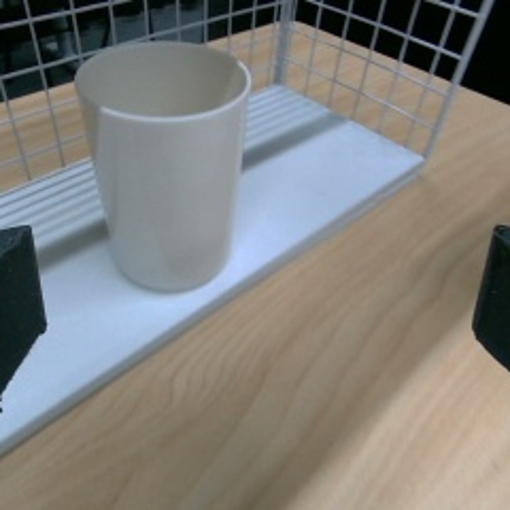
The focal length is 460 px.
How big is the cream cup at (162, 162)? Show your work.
True size ≈ 12.5 cm
Endpoints: (162, 41), (162, 292)
Size in the image = 292 − 41 = 251 px
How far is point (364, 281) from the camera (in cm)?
27.8
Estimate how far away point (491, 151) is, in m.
0.391
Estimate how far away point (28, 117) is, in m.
0.383
